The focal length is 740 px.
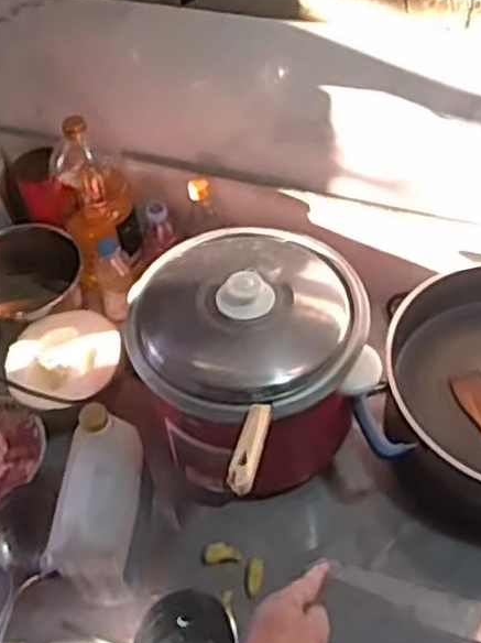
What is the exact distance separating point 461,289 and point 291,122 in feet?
1.15

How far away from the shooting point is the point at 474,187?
1.02 meters

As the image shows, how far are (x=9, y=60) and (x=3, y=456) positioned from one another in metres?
0.63

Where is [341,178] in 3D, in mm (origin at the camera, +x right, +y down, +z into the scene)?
(153, -215, 1098)

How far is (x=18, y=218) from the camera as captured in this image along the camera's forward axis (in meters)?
1.37

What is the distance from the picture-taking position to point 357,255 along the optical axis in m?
1.16

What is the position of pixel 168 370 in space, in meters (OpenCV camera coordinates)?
(-0.082, 0.054, 0.884)

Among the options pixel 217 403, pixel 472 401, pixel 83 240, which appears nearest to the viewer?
pixel 217 403

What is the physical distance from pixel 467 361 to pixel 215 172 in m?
0.47

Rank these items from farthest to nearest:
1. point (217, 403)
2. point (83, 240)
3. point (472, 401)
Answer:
point (83, 240) > point (472, 401) > point (217, 403)

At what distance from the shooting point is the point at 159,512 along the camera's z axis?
3.611ft

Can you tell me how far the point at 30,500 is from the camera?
1042 mm

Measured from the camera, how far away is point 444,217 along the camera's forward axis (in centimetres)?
107.4

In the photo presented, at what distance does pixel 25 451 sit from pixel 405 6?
79.9 cm

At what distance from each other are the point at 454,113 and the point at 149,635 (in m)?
0.73

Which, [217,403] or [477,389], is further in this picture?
[477,389]

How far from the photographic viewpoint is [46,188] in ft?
3.99

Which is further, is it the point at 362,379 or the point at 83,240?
the point at 83,240

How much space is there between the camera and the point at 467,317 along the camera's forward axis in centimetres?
106.8

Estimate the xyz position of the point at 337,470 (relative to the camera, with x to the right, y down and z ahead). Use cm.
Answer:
(13.8, 20.6, 108.9)

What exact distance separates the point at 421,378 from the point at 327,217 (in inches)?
10.95

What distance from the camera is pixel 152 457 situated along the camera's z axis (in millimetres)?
1137
